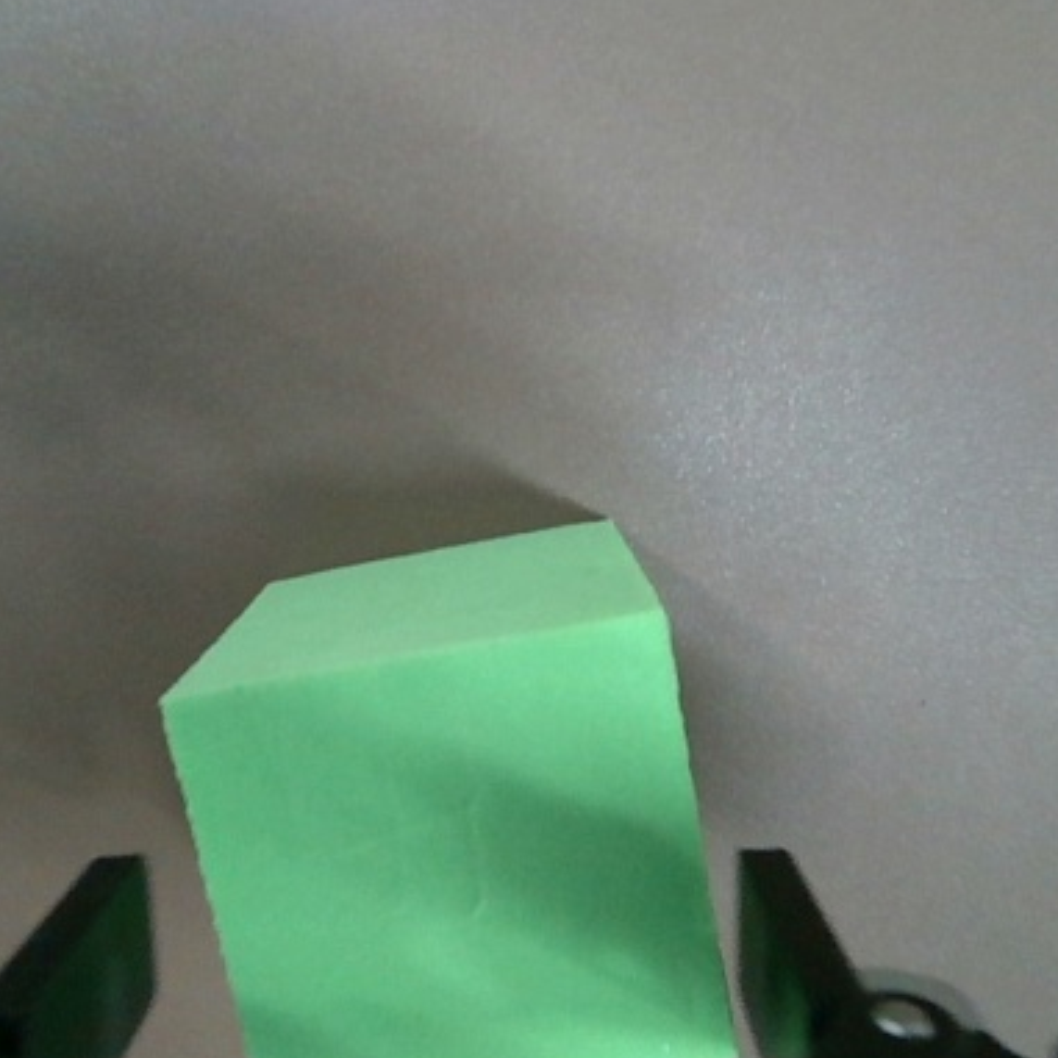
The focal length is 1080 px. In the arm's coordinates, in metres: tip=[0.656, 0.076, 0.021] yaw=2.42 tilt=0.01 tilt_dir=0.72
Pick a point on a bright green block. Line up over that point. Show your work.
Bright green block: at (429, 748)
Going straight down, the gripper lands at: (447, 873)
Error right in the image ≈ 0.001 m
Error up in the image ≈ 0.034 m
Image right, in the arm's axes = (cos(yaw), sin(yaw)) = (cos(2.42), sin(2.42)) = (-0.751, 0.661)
Image up, in the arm's axes = (-sin(yaw), cos(yaw)) = (-0.661, -0.751)
Move = error right × image right + error up × image up = 0.001 × (-0.751, 0.661) + 0.034 × (-0.661, -0.751) = (-0.023, -0.025) m
New position = tip + move = (0.656, 0.076) + (-0.023, -0.025) = (0.633, 0.051) m
Length of the move = √((-0.023)² + (-0.025)²) = 0.034 m
Lined up before the move (within 0.02 m)? 0.034 ≥ 0.02, so no
